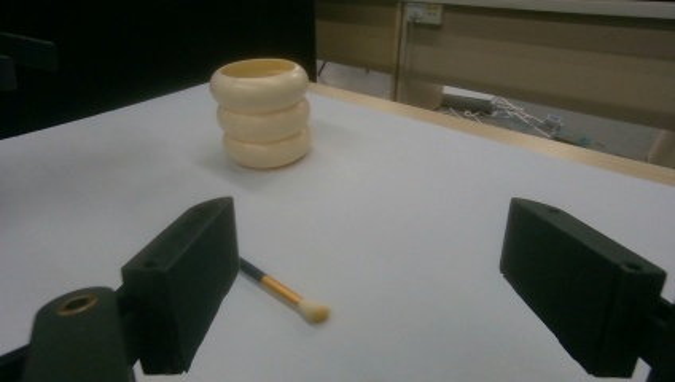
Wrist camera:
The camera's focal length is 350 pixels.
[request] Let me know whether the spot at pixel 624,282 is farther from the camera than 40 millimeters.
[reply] Yes
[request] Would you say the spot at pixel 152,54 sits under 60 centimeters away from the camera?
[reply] No
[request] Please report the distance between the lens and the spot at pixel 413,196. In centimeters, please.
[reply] 34.3 centimeters
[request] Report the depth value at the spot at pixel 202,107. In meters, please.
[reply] 0.550 meters
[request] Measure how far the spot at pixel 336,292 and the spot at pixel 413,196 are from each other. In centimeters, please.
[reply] 13.8 centimeters
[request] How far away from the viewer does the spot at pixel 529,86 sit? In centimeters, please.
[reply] 154.0 centimeters
